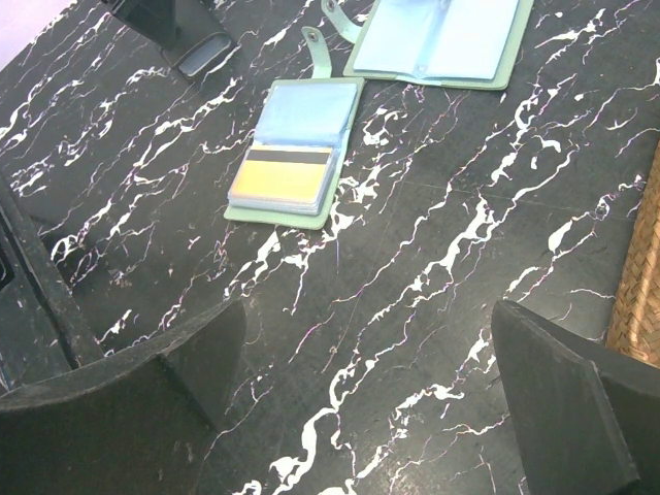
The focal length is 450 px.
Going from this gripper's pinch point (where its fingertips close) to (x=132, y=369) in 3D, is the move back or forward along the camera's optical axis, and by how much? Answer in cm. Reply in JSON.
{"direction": "back", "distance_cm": 5.8}

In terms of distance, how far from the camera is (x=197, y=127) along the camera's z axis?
497mm

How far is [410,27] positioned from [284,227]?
8.96 inches

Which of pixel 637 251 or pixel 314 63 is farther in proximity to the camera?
pixel 314 63

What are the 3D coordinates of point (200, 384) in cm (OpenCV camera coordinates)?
(-3.1, 3.3, 11.2)

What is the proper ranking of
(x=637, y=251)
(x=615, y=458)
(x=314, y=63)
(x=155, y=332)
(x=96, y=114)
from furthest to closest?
1. (x=96, y=114)
2. (x=314, y=63)
3. (x=155, y=332)
4. (x=637, y=251)
5. (x=615, y=458)

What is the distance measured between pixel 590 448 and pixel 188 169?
1.513 feet

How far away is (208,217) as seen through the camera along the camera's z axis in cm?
44.5

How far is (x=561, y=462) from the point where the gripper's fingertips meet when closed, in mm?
74

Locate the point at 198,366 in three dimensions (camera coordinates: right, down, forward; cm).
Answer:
(-3.1, 2.9, 11.1)

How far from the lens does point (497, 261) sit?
1.052 feet

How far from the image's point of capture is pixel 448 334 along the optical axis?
316mm

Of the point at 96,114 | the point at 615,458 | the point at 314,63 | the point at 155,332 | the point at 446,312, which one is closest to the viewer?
the point at 615,458

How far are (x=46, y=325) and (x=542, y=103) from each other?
51.7 cm

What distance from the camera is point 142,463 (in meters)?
0.085

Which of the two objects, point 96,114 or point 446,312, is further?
point 96,114

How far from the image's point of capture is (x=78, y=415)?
0.068 metres

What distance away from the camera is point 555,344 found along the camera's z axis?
0.303 feet

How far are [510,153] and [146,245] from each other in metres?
0.353

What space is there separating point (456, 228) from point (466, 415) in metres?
0.137

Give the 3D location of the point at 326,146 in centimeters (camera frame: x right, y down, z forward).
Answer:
(-0.2, -9.1, 40.8)

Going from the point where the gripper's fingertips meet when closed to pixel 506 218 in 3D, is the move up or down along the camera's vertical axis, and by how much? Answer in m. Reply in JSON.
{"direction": "up", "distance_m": 0.043}

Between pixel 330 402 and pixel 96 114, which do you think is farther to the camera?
pixel 96 114

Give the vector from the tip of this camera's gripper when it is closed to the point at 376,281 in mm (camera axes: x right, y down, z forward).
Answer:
(25, 6, 203)

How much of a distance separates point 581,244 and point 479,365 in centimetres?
11.2

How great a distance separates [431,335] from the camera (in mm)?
320

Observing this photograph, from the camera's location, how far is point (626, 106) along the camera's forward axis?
323 millimetres
